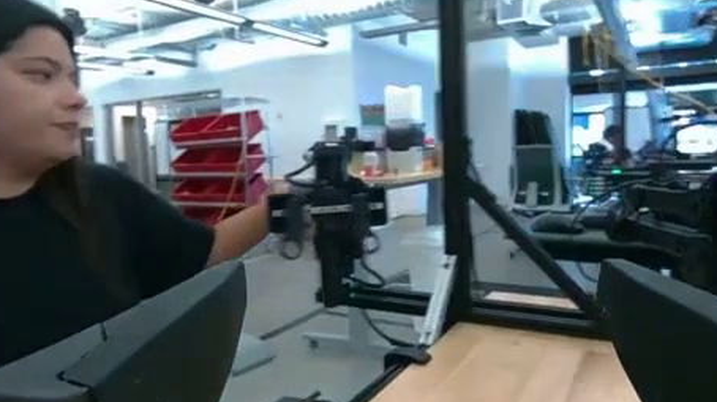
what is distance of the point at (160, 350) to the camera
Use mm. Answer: 75 millimetres
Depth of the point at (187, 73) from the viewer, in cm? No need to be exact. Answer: 551 centimetres
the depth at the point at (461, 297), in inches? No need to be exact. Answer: 32 inches
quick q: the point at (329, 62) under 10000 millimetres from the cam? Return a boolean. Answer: True
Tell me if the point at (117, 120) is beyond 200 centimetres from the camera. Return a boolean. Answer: True
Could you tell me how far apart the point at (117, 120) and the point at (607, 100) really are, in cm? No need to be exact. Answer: 494 centimetres
